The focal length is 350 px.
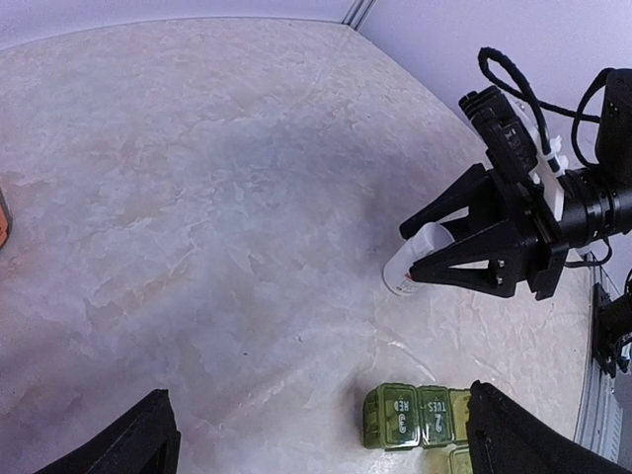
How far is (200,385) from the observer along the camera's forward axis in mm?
170

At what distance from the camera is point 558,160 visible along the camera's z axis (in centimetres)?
15.7

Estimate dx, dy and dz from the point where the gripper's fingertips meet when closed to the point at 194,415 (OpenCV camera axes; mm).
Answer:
(-66, 42, 65)

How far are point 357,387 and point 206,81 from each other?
313mm

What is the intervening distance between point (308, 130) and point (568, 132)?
0.541m

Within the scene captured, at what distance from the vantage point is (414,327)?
25.9 centimetres

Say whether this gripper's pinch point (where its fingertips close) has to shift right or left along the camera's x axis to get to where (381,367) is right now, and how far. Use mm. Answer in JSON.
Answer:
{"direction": "right", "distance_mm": 43}

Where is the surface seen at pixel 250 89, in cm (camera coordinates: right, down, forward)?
(-7.1, -15.8, 34.6)

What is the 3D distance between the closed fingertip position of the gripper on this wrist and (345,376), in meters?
0.123

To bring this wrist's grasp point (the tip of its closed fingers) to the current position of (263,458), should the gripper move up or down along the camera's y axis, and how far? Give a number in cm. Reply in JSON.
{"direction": "down", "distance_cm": 6.8}

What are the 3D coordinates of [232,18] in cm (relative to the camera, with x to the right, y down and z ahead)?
(-12.7, -32.8, 44.2)

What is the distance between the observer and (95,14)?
0.312 meters

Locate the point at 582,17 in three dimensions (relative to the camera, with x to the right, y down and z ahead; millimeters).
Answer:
(484, -403, 415)

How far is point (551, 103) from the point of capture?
534mm

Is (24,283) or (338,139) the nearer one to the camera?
(24,283)

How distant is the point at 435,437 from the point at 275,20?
596 millimetres

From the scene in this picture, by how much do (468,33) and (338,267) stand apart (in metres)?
0.611

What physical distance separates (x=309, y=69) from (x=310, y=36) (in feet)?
0.441

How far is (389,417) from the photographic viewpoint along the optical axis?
0.589ft

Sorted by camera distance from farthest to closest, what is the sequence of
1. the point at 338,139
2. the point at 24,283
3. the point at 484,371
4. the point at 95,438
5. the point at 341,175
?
the point at 338,139
the point at 341,175
the point at 484,371
the point at 24,283
the point at 95,438

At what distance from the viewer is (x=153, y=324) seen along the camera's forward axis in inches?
6.96

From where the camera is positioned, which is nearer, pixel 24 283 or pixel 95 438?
pixel 95 438

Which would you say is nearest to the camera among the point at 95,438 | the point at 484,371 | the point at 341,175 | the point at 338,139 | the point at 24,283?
the point at 95,438

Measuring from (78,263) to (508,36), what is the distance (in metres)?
0.744

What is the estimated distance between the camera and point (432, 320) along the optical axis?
0.271 meters

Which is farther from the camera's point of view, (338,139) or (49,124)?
(338,139)

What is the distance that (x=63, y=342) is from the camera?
0.146 metres
